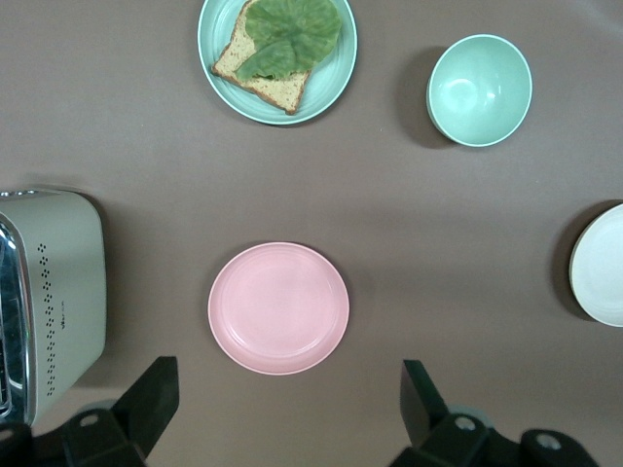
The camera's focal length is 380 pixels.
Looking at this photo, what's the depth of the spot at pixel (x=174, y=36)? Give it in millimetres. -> approx. 480 millimetres
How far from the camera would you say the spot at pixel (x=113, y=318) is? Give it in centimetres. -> approx. 54.3 centimetres
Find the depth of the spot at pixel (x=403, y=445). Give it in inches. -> approx. 24.4 inches
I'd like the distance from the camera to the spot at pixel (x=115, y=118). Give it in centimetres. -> approx. 49.2 centimetres
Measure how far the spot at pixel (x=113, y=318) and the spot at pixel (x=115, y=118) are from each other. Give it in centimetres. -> approx. 28.1 centimetres
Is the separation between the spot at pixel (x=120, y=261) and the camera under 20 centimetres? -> no
